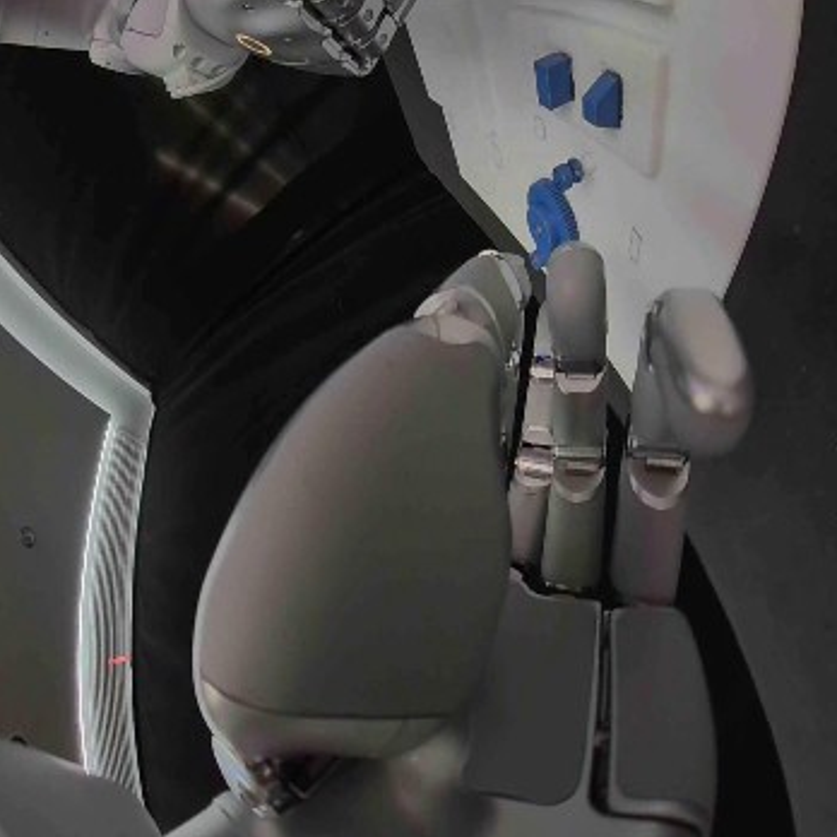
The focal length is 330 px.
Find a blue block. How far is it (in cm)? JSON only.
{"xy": [554, 73], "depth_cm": 12.9}
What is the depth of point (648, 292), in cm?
17.0
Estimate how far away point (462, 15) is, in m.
0.191
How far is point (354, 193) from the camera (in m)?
1.184
